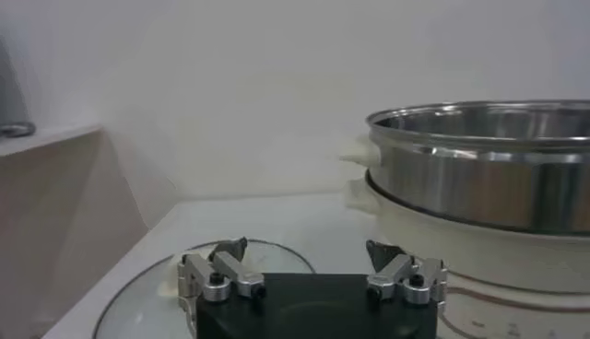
<question>I want to know how far pixel 484,51 is from pixel 317,252. In inches, please.</question>
<answer>21.3</answer>
<question>Please report the distance between the lens and pixel 111,223. In inches, please.</question>
<answer>31.7</answer>
<question>the depth at pixel 203,84 in inches?</question>
<answer>26.8</answer>
<question>What's the distance to pixel 53,85 from the camera position in inches?</question>
<answer>27.9</answer>
<question>Of the two, pixel 220,38 and pixel 317,252, which is closest to the camera?</question>
<answer>pixel 317,252</answer>
<question>What's the depth of pixel 484,51 in this frame in inches?</question>
<answer>24.7</answer>
<question>what is distance of pixel 88,240 to the camera
In inches, please.</question>
<answer>32.5</answer>
